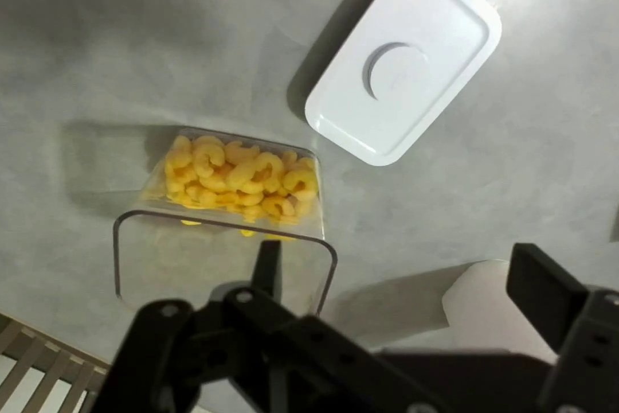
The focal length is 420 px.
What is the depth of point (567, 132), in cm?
43.0
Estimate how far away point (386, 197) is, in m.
0.465
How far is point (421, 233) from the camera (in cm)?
49.6
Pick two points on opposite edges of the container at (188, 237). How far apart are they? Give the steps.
Real size ≈ 15.3 cm
Edges: (118, 217), (323, 223)
Size in pixels = sqrt((323 - 118)^2 + (223 - 217)^2) = 205 px
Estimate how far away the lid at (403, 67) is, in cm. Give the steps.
Real size ≈ 10.5 cm
Edges: (355, 28), (448, 104)
Size in pixels = sqrt((448 - 355)^2 + (104 - 28)^2) = 120 px
Depth = focal length * real size / size in pixels = 420 * 10.5 / 120 = 36.8 cm
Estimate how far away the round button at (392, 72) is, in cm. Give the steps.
Real size ≈ 5.2 cm
Edges: (368, 76), (428, 67)
Size in pixels = sqrt((428 - 368)^2 + (76 - 67)^2) = 61 px
Depth = focal length * real size / size in pixels = 420 * 5.2 / 61 = 35.8 cm
